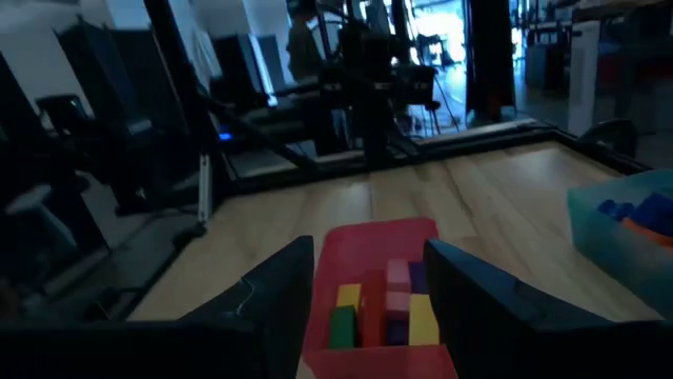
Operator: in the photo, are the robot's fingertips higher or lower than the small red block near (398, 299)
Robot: higher
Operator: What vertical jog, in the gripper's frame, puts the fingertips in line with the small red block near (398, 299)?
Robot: 15.7 cm down
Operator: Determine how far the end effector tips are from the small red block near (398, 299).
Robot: 24.0 cm
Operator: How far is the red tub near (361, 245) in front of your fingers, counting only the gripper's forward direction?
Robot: 26.6 cm
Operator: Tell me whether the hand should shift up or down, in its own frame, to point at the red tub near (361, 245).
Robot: down
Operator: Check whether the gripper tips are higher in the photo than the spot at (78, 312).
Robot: yes
